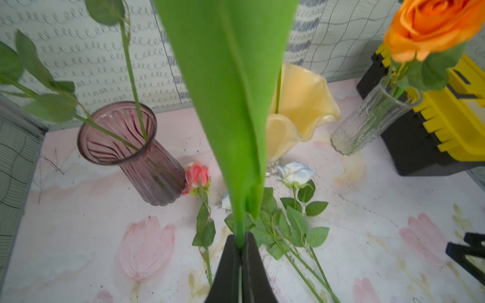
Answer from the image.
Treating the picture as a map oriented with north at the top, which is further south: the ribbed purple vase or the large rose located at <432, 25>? The ribbed purple vase.
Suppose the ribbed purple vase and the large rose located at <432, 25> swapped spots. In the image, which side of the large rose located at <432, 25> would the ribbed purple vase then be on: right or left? Right.
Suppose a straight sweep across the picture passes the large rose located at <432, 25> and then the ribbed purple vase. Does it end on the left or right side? Left.
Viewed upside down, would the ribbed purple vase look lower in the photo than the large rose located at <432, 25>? No.
